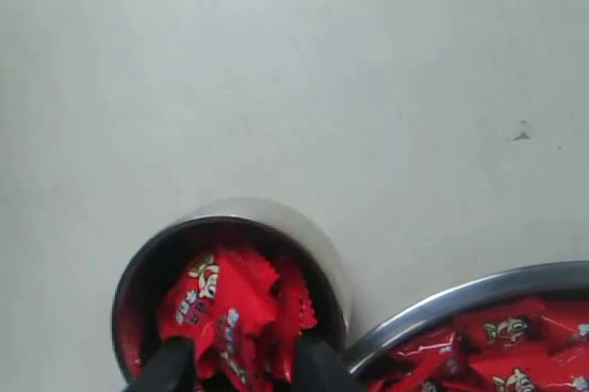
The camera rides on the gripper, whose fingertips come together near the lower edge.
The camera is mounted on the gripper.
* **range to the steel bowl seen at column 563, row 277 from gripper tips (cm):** 12.1
